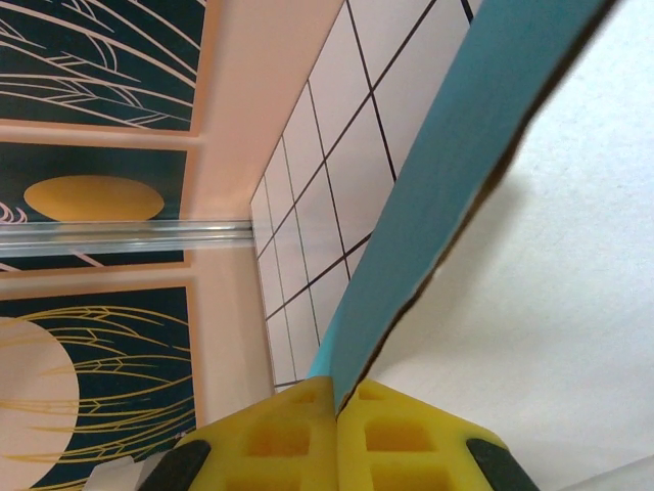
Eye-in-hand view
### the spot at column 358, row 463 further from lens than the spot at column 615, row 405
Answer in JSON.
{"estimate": false}

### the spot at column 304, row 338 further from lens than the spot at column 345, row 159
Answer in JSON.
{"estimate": true}

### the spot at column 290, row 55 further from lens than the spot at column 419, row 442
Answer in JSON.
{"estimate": true}

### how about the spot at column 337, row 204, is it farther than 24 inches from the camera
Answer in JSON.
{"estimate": false}

